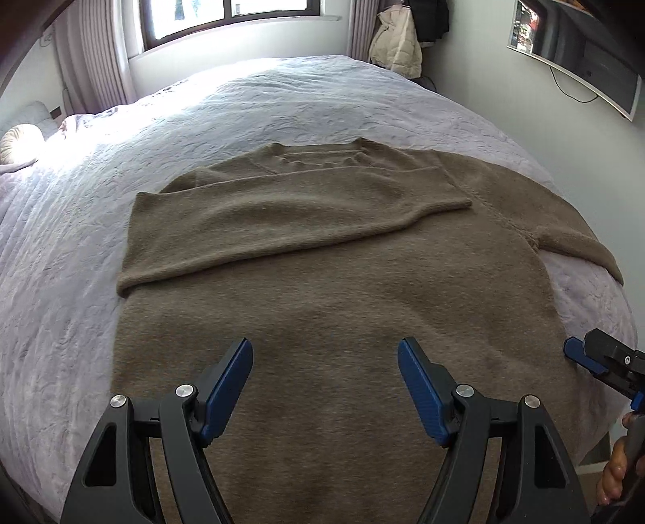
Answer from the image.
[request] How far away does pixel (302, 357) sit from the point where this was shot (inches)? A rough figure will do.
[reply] Approx. 6 inches.
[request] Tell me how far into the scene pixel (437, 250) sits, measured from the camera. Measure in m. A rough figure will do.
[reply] Approx. 0.20 meters.
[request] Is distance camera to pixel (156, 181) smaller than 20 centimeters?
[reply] No.
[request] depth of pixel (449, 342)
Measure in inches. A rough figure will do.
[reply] Approx. 6 inches.
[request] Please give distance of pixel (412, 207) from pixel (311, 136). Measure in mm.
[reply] Approx. 203 millimeters.
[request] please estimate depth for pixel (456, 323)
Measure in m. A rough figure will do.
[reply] Approx. 0.16 meters.
